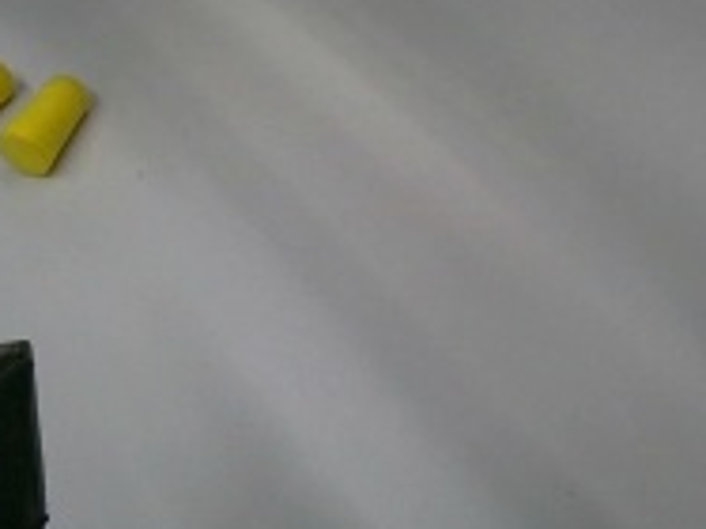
Query: How far away from the viewer does the earplugs at column 43, row 130 sit? Measure in cm.
Result: 18.5
Query: Need depth of the spot at pixel column 488, row 217 from the camera. Measure in cm.
Result: 16.7
Query: Along the viewing direction, how far away is the spot at pixel column 662, row 183? Measure in cm.
Result: 16.6
Query: So how much further back is the spot at pixel column 251, row 126 than the spot at pixel column 602, row 443, then? Measure in cm.
Result: 5.3
